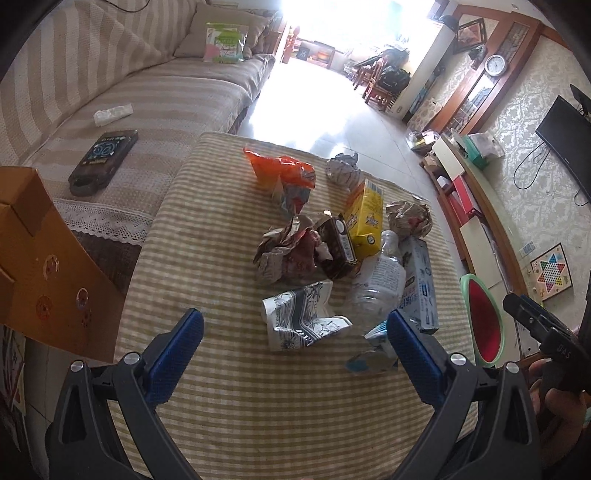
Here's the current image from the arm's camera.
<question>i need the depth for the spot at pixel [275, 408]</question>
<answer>18.1 cm</answer>
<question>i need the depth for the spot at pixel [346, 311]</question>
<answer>25.2 cm</answer>
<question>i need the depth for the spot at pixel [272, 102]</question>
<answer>153.8 cm</answer>
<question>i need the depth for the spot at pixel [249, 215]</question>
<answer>29.4 cm</answer>
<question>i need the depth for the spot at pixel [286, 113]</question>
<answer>146.9 cm</answer>
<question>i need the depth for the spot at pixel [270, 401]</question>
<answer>18.5 cm</answer>
